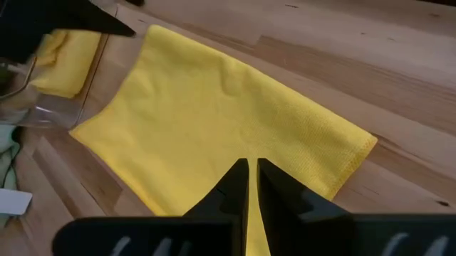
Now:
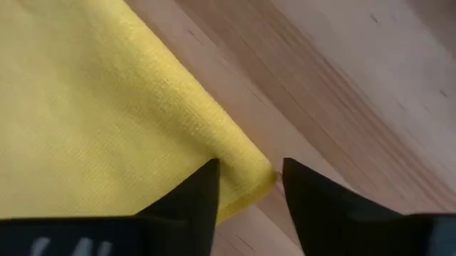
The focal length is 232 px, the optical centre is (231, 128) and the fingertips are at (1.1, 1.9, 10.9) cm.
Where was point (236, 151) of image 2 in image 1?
[345, 132]
